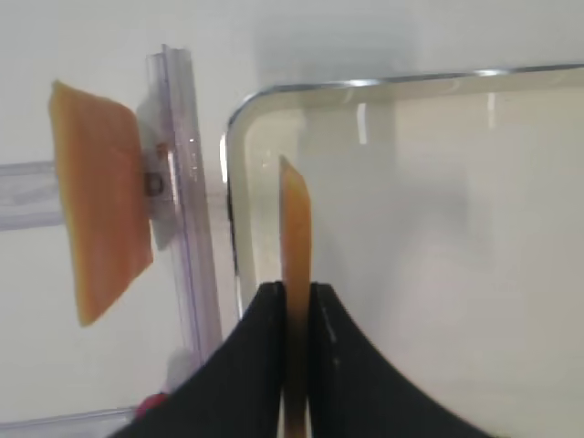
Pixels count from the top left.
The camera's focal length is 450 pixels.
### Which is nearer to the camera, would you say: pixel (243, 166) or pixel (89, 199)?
pixel (89, 199)

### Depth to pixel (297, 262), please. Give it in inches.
around 4 inches

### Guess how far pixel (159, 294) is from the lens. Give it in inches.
around 10 inches

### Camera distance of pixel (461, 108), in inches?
around 10 inches

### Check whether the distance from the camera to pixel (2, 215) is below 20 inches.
yes

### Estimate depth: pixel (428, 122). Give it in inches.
around 10 inches

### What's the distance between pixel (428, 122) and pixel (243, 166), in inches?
around 4 inches

